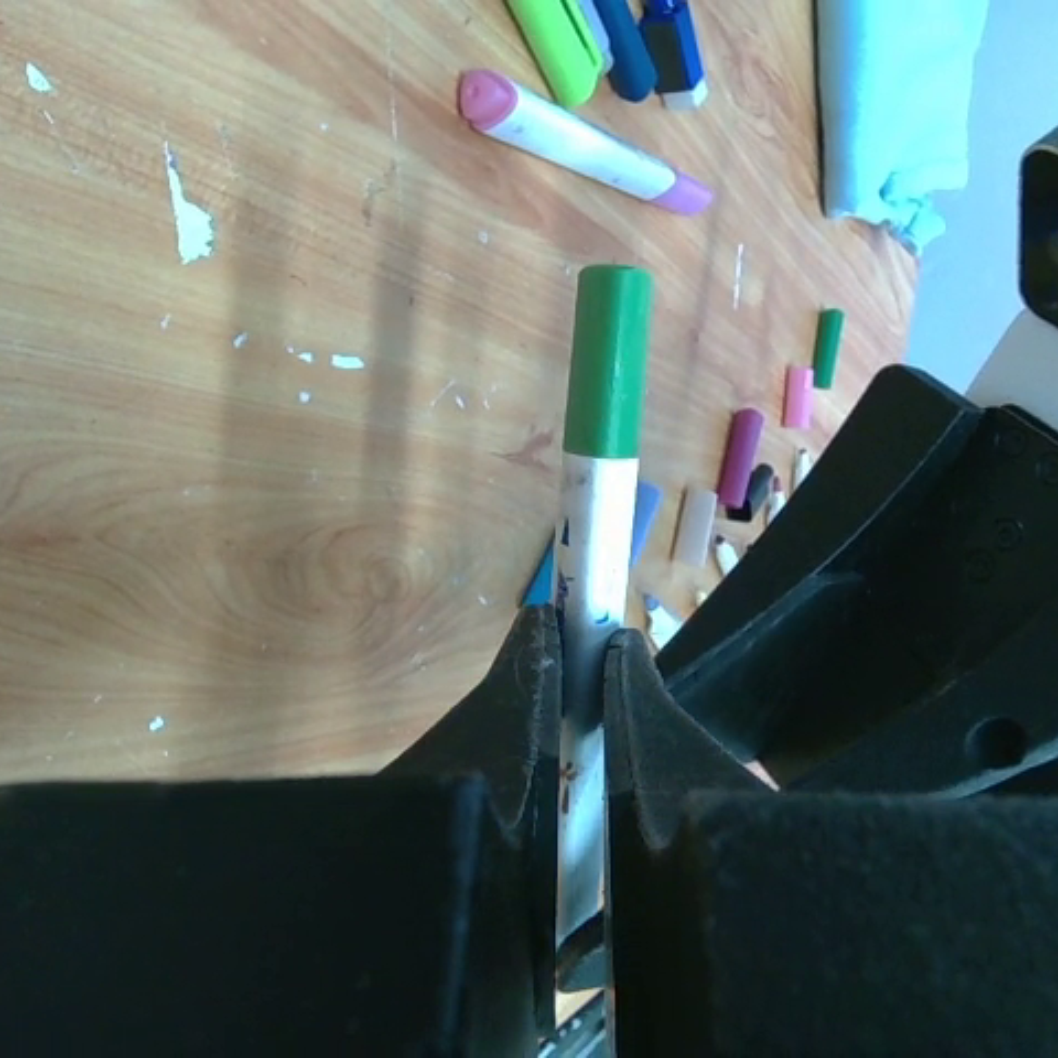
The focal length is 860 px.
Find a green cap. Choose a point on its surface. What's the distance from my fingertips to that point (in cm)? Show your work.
Where the fingertips would meet: pixel (584, 644), depth ≈ 14.9 cm
Green cap: pixel (602, 397), depth ≈ 13.5 cm
Ahead = object depth - fingertip depth = 13.5 - 14.9 = -1.4 cm
Right of the fingertips ≈ 0.3 cm
Down from the fingertips ≈ -4.0 cm
Distance = sqrt(ahead^2 + right^2 + down^2) = sqrt((-1.4)^2 + 0.3^2 + (-4.0)^2) = 4.2 cm
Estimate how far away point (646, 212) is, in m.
0.279
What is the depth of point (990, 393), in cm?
17.6
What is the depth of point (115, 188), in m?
0.131
